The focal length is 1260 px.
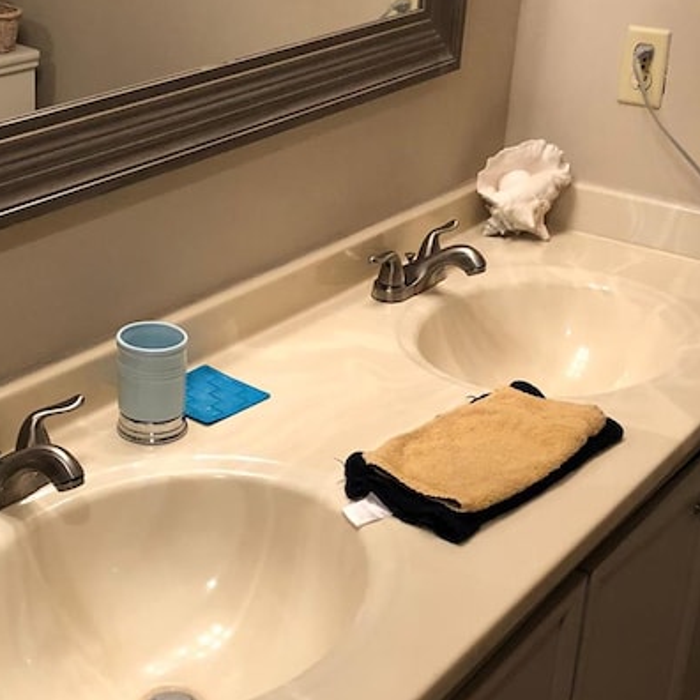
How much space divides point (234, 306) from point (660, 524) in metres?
0.58

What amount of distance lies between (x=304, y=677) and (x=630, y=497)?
47cm

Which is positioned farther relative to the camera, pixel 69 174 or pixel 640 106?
pixel 640 106

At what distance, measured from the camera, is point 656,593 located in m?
1.58

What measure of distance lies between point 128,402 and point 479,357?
66cm

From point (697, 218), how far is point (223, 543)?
993 mm

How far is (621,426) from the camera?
1437 mm

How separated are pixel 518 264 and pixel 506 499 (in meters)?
0.73

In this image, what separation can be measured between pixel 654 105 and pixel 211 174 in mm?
769

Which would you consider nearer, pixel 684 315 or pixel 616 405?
pixel 616 405

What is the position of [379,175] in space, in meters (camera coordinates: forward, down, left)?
(1.82, -0.25, -0.04)

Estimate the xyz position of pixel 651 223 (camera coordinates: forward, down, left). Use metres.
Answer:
(1.98, -0.19, -0.47)

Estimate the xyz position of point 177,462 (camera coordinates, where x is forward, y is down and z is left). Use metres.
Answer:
(1.31, 0.12, 0.18)

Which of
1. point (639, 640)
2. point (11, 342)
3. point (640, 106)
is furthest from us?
point (640, 106)

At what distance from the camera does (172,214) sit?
1461 millimetres

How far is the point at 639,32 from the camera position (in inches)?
75.1

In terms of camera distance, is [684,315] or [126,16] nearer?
[126,16]

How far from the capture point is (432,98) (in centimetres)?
188

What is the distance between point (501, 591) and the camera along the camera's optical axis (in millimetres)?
1140

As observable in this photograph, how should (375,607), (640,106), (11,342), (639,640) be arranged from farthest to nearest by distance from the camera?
(640,106)
(639,640)
(11,342)
(375,607)

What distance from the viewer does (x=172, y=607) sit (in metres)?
1.28

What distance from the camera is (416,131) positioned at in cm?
187

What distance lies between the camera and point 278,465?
4.32ft
